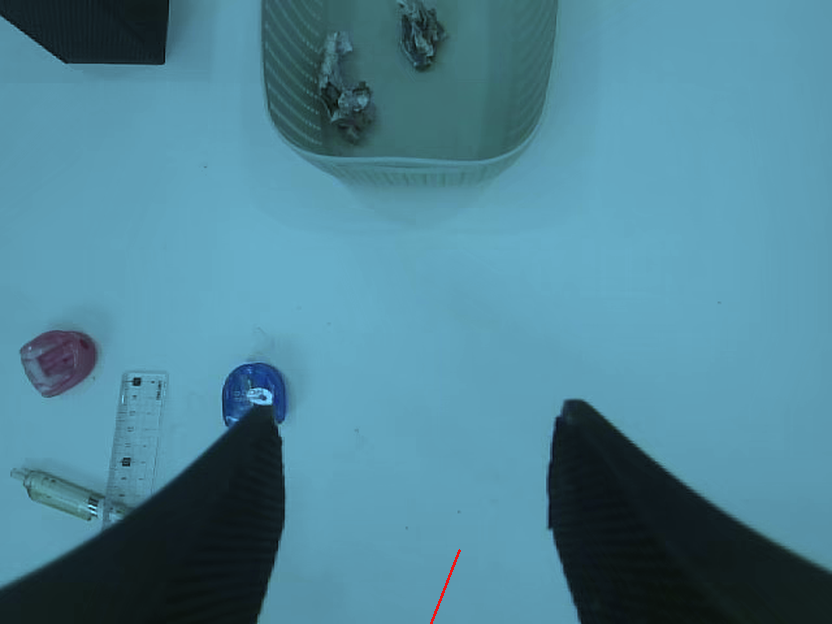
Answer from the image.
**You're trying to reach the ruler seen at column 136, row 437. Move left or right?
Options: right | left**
left

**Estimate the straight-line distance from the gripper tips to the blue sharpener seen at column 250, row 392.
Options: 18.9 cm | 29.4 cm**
29.4 cm

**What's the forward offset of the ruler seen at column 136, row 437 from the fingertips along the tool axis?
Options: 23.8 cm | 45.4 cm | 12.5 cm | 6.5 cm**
23.8 cm

